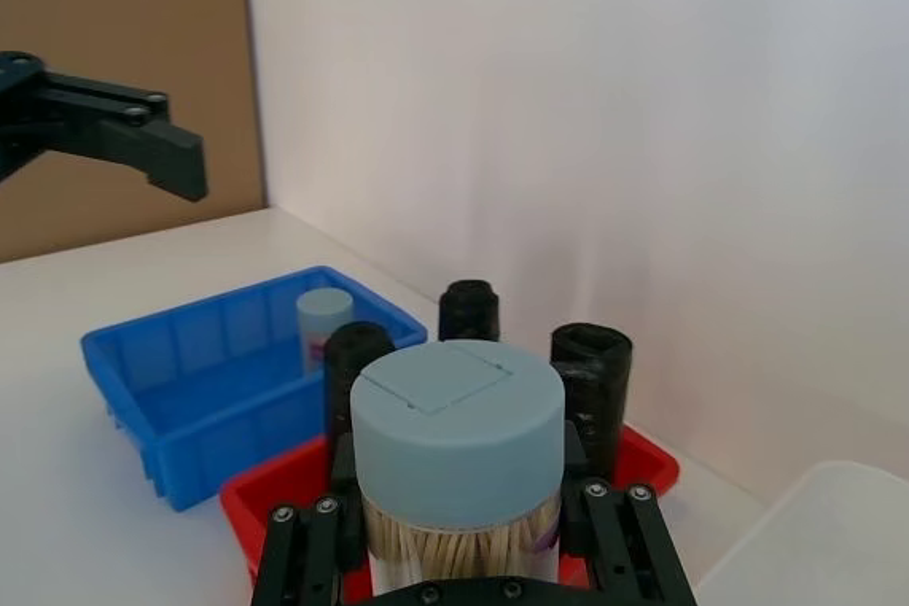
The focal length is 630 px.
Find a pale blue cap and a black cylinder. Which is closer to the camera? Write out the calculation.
Pale blue cap: pixel (457, 420), depth: about 12.0 cm
Black cylinder: pixel (468, 306), depth: about 41.1 cm
Depths: 12.0 < 41.1
Closer: pale blue cap
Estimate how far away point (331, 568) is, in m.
0.13
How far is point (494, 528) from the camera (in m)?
0.12
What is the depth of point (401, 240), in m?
0.76
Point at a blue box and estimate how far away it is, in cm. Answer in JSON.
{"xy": [202, 380], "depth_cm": 58.2}
